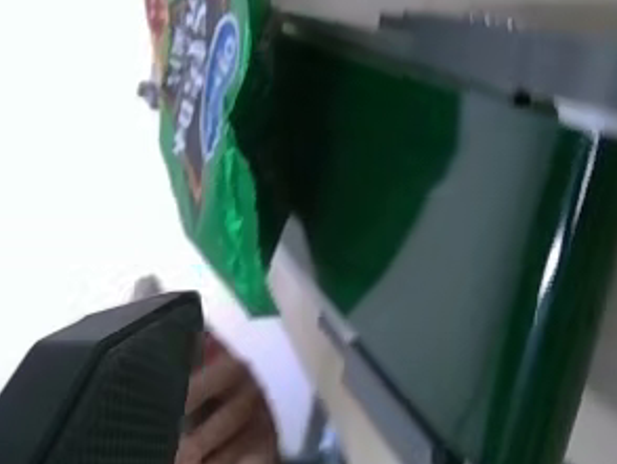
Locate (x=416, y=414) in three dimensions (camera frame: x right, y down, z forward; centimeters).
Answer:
(2.6, 4.4, 19.5)

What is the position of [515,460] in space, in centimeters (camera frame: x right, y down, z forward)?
(4.1, 4.6, 16.0)

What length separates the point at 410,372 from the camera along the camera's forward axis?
19.5 centimetres

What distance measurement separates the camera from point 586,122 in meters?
0.141

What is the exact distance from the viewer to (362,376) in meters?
0.214

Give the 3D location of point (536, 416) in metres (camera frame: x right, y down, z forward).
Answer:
(0.044, 0.036, 0.157)

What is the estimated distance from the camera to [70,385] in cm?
7.3

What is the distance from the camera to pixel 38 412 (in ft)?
0.230

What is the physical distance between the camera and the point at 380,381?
7.96 inches

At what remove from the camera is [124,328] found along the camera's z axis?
8.4 centimetres

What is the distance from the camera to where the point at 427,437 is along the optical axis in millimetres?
180

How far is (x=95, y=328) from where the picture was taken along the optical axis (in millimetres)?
85
